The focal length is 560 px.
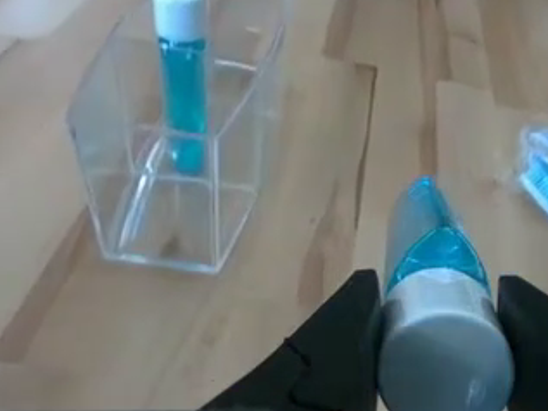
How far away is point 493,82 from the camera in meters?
0.402

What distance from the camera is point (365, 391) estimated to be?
0.079 meters

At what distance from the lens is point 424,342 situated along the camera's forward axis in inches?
3.24

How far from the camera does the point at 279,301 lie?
254mm

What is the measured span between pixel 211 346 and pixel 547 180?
0.667 feet

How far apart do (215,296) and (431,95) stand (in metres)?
0.219

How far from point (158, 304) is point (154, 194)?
6.8 centimetres

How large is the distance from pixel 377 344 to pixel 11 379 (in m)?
0.184

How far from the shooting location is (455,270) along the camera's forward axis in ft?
0.323

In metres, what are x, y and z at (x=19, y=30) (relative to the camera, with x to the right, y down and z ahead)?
(-0.163, -0.116, 0.404)

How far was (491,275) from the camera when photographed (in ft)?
0.876

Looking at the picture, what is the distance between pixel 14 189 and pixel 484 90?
0.996ft

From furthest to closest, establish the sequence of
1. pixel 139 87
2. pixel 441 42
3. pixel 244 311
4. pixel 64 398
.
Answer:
pixel 441 42, pixel 139 87, pixel 244 311, pixel 64 398

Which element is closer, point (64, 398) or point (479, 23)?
point (64, 398)

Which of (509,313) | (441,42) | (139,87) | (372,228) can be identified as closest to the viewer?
(509,313)

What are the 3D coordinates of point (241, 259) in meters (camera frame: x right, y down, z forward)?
(-0.014, 0.025, 0.271)

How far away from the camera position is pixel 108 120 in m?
0.340

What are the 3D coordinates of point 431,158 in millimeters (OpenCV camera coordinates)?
(96, -29, 332)

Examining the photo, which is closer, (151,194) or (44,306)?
(44,306)

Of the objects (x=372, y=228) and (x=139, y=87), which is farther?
(x=139, y=87)

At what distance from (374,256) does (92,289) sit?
0.127 meters

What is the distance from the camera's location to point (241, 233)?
283 mm

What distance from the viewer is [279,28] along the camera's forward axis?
431 millimetres
